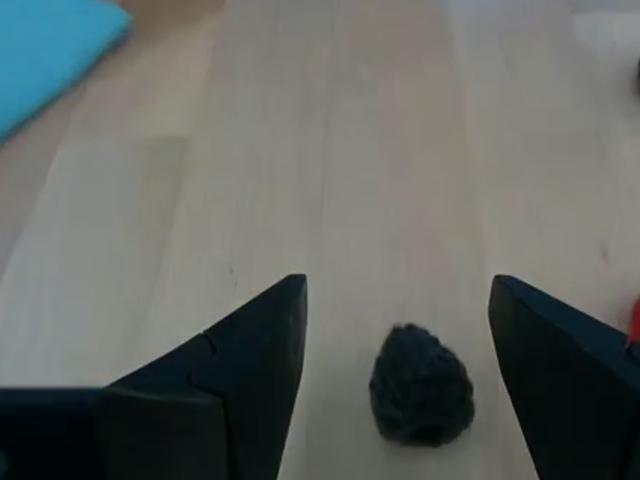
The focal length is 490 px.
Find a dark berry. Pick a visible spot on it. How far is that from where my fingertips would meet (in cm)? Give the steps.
Where the fingertips would meet: at (403, 299), depth ≈ 11.0 cm
Dark berry: at (422, 384), depth ≈ 11.1 cm
Forward = object depth - fingertip depth = 11.1 - 11.0 = 0.1 cm
Right of the fingertips ≈ 0.5 cm
Down from the fingertips ≈ 2.0 cm
Distance = sqrt(forward^2 + right^2 + down^2) = sqrt(0.1^2 + 0.5^2 + 2.0^2) = 2.1 cm
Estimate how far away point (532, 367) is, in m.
0.086
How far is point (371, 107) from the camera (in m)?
0.172
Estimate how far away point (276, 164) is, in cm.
16.1
